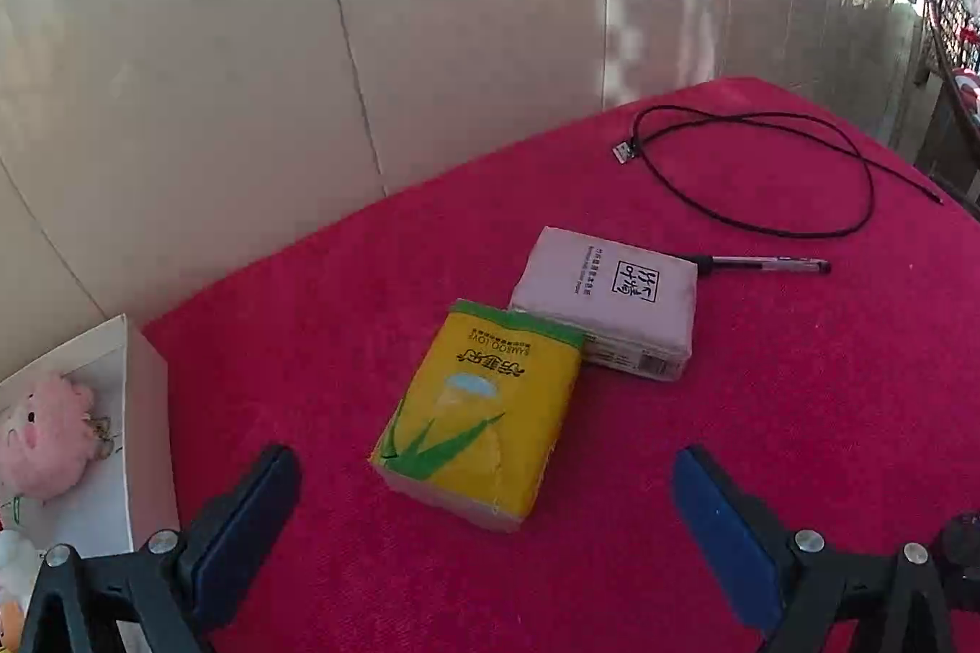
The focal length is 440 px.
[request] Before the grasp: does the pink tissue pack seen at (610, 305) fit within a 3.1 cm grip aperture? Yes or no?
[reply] No
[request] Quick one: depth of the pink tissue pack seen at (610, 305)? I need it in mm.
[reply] I'd estimate 164 mm.
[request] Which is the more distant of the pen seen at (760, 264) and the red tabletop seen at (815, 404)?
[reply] Farther: the pen
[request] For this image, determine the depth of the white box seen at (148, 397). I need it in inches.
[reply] The white box seen at (148, 397) sits about 6.2 in away.
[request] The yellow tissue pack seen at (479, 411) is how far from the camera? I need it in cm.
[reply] 13.9 cm from the camera.
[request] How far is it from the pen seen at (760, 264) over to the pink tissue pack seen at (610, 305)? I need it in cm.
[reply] It comes to 11.1 cm.
